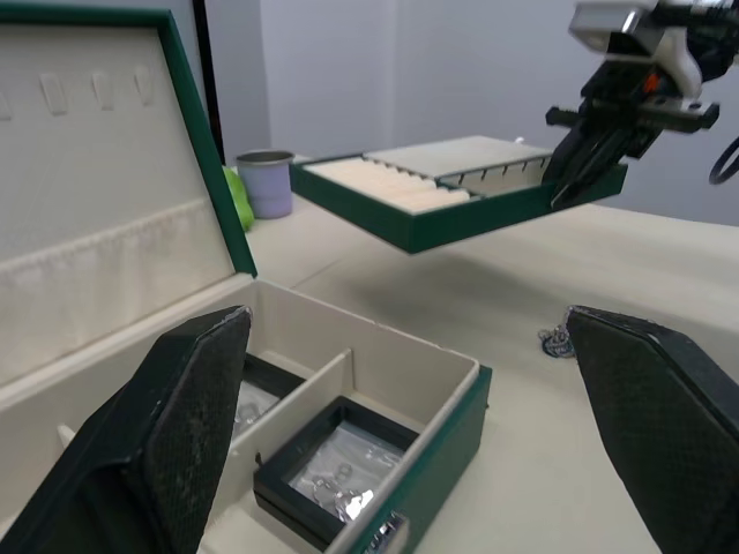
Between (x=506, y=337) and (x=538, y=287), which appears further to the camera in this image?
(x=538, y=287)

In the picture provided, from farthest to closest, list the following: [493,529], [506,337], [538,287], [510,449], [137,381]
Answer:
[538,287], [506,337], [510,449], [493,529], [137,381]

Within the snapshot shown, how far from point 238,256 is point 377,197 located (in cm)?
10.4

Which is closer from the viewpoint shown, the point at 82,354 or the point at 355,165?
the point at 82,354

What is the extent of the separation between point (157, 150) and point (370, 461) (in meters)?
0.217

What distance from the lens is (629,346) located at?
77 mm

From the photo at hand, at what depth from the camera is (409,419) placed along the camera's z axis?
265 mm

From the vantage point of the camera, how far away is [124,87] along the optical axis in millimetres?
258

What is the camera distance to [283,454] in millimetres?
228

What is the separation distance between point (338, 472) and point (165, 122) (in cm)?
22.7

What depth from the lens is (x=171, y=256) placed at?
0.920 ft

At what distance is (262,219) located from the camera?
591 mm

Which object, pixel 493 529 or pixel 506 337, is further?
pixel 506 337

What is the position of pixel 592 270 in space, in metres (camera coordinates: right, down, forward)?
(0.220, -0.006, 0.449)

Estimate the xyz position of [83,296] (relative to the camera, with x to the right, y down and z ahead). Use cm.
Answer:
(-15.2, 1.0, 24.2)

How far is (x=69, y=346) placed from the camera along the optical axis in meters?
0.236

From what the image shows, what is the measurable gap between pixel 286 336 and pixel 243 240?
0.070 metres

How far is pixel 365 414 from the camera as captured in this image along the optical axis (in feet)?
0.811

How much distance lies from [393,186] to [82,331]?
7.91 inches

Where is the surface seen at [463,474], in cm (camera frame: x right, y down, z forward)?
(4.9, 10.4, 23.9)

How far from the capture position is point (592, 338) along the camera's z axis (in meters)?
0.088

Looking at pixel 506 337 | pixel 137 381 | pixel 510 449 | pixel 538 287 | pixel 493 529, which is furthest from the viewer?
pixel 538 287

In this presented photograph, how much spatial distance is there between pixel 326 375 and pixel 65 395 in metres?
0.128
